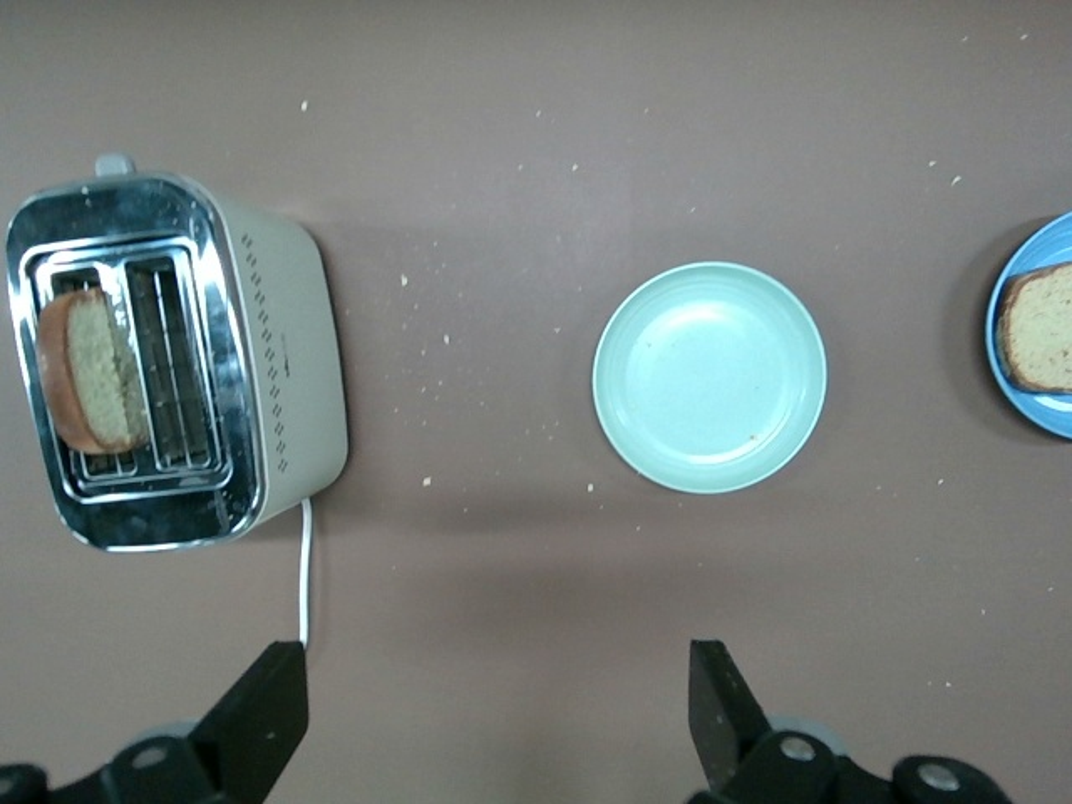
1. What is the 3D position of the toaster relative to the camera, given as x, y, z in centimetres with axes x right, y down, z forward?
[-21.0, -8.0, 41.3]
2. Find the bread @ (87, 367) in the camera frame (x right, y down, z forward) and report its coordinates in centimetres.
[-27.7, -2.5, 39.3]
